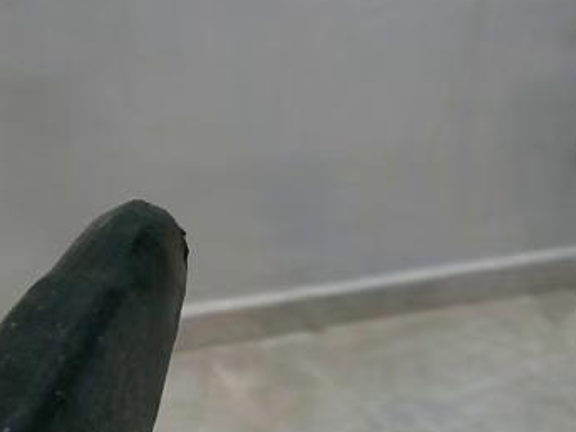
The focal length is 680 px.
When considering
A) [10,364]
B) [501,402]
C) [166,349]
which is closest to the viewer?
[10,364]

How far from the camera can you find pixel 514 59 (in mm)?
809

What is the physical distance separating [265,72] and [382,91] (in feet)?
0.473

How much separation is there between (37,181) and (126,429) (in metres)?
0.841

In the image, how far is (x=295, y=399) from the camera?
98.6cm

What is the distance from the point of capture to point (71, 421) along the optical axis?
0.064 meters

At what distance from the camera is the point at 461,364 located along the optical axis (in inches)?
39.53

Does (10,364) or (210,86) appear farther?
(210,86)

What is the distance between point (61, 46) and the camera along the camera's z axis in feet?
2.619

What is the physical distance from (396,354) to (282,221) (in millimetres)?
283

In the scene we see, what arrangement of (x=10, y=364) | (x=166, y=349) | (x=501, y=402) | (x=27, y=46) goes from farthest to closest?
1. (x=501, y=402)
2. (x=27, y=46)
3. (x=166, y=349)
4. (x=10, y=364)

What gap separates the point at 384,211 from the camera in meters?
0.942

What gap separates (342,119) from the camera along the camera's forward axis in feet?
2.764

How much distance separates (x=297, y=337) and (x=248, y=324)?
80 mm

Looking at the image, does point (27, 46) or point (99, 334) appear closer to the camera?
point (99, 334)

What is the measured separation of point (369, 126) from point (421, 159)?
0.092 metres

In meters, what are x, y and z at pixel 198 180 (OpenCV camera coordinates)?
(-0.113, -0.045, 0.880)

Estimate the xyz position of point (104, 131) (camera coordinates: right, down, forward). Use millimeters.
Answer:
(-217, -100, 836)

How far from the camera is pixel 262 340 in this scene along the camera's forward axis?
106.8 cm

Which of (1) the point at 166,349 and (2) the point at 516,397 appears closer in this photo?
(1) the point at 166,349

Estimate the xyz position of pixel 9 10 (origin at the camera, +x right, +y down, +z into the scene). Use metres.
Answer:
(-0.311, -0.230, 0.795)

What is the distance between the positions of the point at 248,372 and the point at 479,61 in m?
0.561

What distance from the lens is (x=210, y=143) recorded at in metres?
0.849
